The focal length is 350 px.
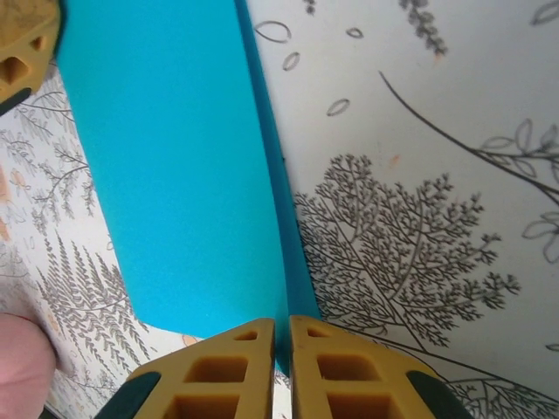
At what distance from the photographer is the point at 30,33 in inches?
4.50

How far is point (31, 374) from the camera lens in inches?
10.44

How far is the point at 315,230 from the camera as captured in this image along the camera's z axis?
9.0 cm

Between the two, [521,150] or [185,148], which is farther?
[185,148]

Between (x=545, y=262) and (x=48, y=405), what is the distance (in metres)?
0.50

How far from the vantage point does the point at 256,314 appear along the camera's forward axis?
11.1 centimetres

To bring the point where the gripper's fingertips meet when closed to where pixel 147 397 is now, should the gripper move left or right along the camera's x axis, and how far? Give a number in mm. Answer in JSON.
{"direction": "left", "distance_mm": 23}

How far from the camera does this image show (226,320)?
122mm

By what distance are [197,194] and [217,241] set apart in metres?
0.02

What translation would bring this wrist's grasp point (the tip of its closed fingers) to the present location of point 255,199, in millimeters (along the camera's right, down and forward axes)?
(-7, -37, 2)

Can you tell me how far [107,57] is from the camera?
11.4 centimetres

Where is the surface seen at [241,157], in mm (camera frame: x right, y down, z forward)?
(-11, -14, 94)

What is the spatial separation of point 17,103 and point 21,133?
5.7 cm

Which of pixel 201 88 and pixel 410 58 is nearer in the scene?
pixel 410 58

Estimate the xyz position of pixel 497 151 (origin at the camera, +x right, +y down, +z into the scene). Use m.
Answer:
(0.039, -0.010, 0.061)

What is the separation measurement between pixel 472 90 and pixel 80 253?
7.71 inches

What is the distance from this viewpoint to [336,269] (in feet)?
0.29

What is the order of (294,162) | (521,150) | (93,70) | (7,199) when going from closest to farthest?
(521,150)
(294,162)
(93,70)
(7,199)

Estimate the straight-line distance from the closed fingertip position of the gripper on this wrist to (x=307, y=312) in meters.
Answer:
0.009

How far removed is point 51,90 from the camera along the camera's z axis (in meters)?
0.15

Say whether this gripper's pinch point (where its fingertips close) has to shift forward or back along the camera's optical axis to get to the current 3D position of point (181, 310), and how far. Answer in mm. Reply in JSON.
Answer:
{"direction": "forward", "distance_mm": 46}

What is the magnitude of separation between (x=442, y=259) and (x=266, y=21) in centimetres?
6.6

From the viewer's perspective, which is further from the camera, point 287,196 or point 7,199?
point 7,199

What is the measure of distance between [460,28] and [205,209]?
0.08 metres

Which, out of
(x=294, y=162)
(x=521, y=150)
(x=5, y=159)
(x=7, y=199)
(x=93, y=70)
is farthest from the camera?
(x=7, y=199)

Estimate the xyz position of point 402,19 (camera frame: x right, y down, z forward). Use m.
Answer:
(0.022, -0.035, 0.063)

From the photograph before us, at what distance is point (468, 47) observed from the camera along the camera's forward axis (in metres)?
0.06
